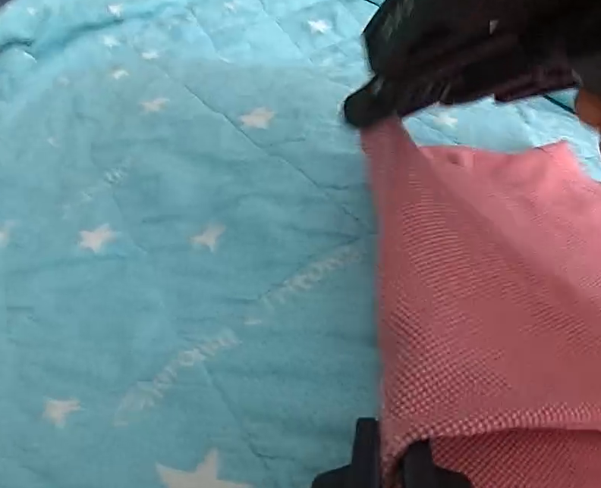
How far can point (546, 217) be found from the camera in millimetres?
203

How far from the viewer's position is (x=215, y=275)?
0.20 m

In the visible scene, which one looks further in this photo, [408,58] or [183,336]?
[183,336]

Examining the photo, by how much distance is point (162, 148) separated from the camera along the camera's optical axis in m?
0.32

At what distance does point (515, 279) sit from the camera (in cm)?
16.0

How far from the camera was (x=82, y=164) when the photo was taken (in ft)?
1.12

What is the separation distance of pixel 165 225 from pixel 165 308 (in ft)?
0.24

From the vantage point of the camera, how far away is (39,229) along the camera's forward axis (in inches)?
11.79

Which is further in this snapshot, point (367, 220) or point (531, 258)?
point (367, 220)

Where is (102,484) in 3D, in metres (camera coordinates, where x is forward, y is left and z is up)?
(0.129, 0.069, -0.074)

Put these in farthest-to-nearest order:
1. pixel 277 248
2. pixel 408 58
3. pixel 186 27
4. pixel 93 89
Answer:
pixel 186 27 > pixel 93 89 > pixel 277 248 > pixel 408 58

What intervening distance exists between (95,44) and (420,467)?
64.7 centimetres

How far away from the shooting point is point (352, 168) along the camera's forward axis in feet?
0.81

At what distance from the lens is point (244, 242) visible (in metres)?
0.22

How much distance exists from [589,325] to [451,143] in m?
0.15

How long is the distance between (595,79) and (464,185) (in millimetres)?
105

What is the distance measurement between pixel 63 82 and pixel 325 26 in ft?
1.11

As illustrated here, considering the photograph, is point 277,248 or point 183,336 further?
point 277,248

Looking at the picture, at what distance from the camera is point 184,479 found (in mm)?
124

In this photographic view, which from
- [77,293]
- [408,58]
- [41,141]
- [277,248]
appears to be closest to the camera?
[408,58]

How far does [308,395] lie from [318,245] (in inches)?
2.94

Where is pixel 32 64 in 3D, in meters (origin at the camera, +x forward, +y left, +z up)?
(0.546, 0.383, 0.261)

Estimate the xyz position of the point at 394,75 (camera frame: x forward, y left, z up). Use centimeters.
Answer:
(15.2, -3.0, 5.9)
